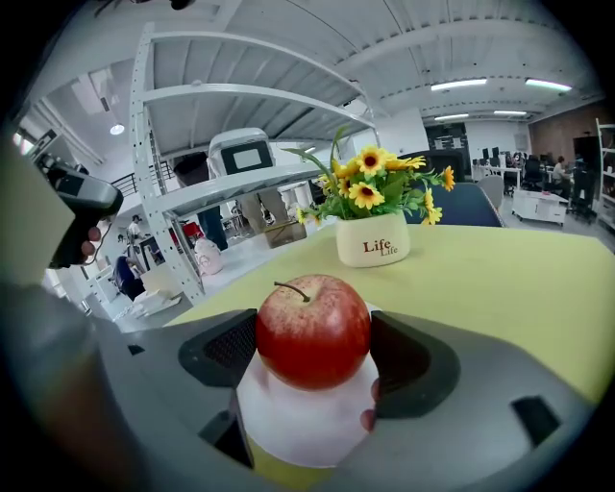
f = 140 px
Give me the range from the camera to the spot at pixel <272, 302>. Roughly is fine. 8 cm.
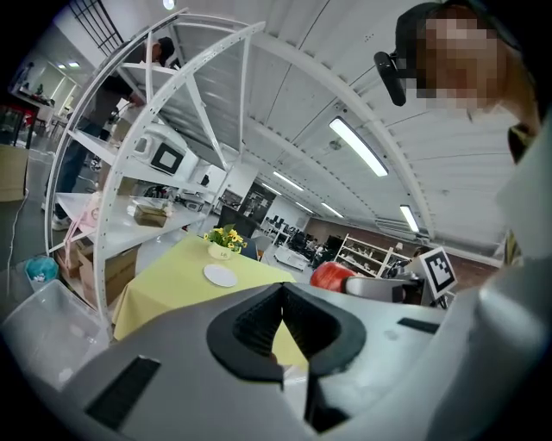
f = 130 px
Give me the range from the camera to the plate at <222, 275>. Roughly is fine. 53 cm.
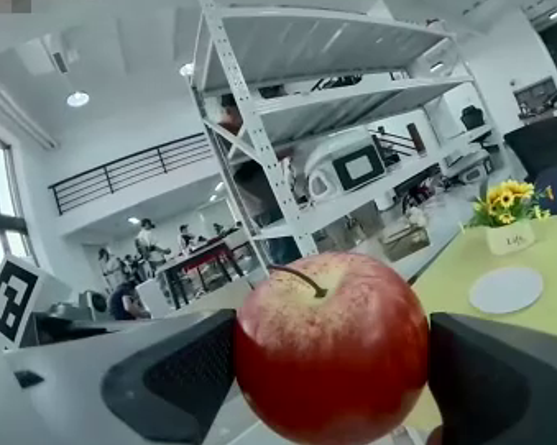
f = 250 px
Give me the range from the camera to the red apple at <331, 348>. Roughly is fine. 7 cm.
